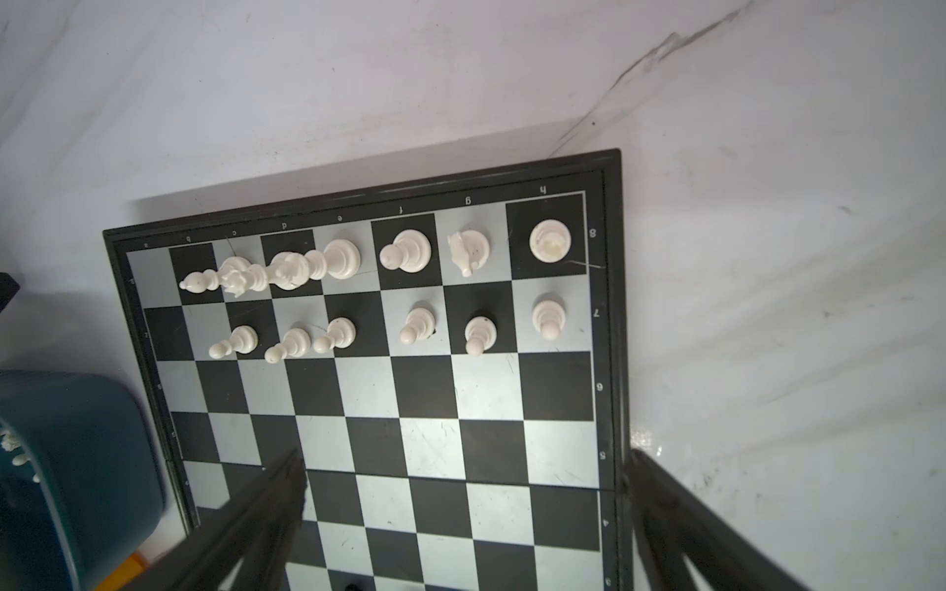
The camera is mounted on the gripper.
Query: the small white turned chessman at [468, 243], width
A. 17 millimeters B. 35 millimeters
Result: A
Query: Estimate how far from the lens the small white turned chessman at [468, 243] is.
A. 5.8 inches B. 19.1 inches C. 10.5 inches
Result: A
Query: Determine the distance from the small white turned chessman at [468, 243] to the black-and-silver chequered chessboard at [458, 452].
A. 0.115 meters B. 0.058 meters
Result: A
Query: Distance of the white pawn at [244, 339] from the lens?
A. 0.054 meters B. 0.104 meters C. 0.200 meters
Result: C
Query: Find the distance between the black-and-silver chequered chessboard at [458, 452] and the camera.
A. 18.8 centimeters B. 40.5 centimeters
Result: A
